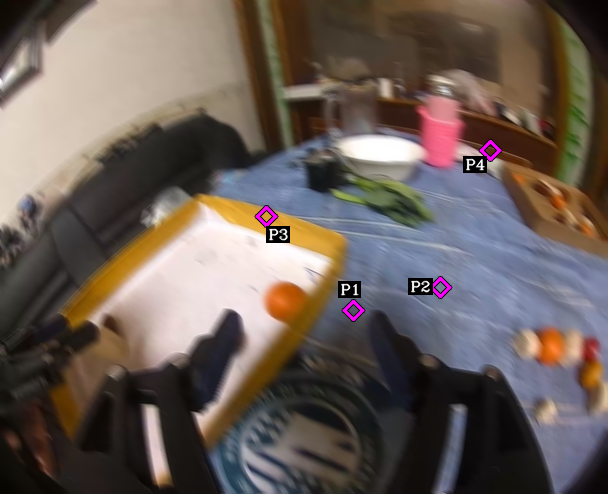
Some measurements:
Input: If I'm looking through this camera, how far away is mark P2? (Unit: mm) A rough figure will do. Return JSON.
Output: {"result_mm": 197}
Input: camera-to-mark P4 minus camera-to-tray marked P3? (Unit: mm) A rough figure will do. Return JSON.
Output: {"result_mm": 295}
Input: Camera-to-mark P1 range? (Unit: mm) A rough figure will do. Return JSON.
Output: {"result_mm": 199}
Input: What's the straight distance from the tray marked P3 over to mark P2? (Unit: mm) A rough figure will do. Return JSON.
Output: {"result_mm": 203}
